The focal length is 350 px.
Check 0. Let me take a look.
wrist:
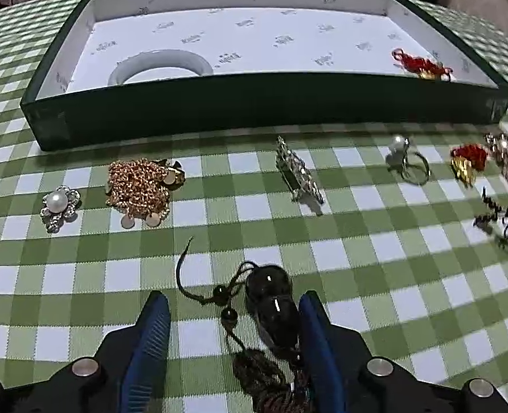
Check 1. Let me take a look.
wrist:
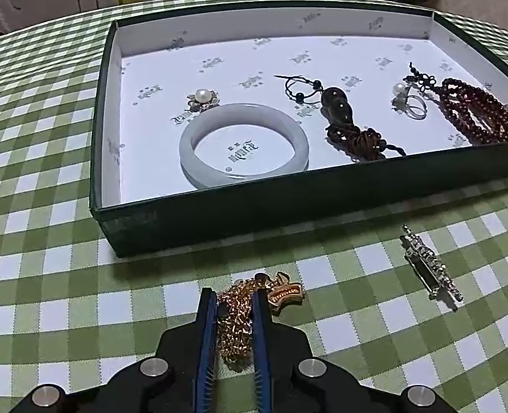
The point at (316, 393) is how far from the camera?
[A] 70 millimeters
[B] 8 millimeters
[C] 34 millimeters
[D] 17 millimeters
A
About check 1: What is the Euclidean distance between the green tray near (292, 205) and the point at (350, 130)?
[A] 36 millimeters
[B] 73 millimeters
B
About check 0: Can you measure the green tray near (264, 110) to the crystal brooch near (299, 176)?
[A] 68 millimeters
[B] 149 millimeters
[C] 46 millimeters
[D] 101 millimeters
C
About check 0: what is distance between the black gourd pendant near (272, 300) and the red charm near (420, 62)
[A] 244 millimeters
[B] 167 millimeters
A
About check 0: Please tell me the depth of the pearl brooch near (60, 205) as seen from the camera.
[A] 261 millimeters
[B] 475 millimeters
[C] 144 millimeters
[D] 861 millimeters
C
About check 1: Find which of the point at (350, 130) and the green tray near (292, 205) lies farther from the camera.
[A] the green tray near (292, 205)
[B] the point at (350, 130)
B
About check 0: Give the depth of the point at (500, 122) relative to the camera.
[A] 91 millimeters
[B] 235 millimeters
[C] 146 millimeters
B
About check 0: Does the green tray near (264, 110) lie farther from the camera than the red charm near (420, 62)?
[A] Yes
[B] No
B
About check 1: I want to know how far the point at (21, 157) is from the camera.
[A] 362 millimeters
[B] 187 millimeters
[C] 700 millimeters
B
